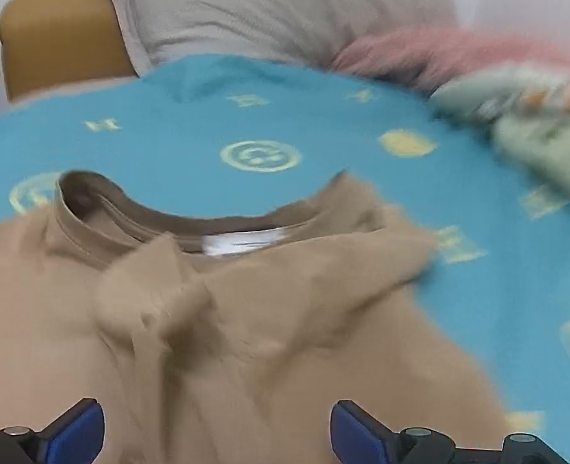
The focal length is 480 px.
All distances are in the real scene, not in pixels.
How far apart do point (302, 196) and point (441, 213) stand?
0.122 metres

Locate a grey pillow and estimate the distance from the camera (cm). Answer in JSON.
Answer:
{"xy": [266, 0], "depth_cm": 74.1}

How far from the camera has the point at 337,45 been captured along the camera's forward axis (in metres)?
0.794

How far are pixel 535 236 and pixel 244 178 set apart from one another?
0.263m

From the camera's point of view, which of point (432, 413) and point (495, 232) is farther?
point (495, 232)

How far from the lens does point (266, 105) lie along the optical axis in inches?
23.25

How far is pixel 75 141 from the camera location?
0.486 meters

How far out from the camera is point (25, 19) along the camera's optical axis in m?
0.724

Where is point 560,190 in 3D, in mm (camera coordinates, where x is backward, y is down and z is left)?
(-469, -54, -309)

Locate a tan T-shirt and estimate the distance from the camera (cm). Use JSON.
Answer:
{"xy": [9, 334], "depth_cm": 21.3}

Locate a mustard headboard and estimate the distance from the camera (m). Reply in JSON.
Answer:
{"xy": [61, 38], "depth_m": 0.738}

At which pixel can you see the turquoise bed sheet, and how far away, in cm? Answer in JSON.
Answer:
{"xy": [568, 263], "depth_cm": 36.5}

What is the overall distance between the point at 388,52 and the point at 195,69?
0.317 metres

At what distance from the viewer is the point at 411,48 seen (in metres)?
0.710

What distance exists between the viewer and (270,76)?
2.217 ft

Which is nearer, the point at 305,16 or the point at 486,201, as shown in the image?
the point at 486,201

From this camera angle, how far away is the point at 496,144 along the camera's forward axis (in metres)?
0.553

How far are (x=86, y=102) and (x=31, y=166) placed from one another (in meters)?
0.208

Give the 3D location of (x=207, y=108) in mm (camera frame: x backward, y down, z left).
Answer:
(-572, -153, 92)

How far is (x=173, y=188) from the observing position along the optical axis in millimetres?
386

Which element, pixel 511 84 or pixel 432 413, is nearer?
pixel 432 413
